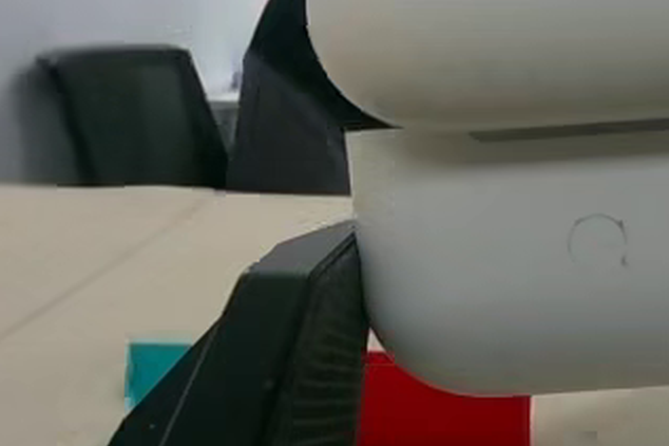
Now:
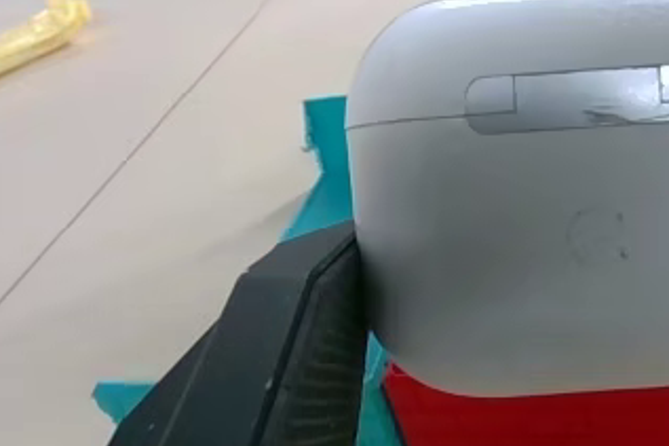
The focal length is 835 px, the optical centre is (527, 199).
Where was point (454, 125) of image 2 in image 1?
moved
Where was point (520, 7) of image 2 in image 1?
moved
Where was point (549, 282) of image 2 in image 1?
moved
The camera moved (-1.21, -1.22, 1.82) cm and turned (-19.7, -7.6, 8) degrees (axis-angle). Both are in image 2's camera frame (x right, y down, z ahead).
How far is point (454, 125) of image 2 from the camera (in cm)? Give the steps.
Match in image 1: it moved, so can't triangulate
Estimated depth ≈ 8.6 cm
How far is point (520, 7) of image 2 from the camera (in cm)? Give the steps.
Match in image 1: it moved, so can't triangulate
Estimated depth ≈ 8.8 cm
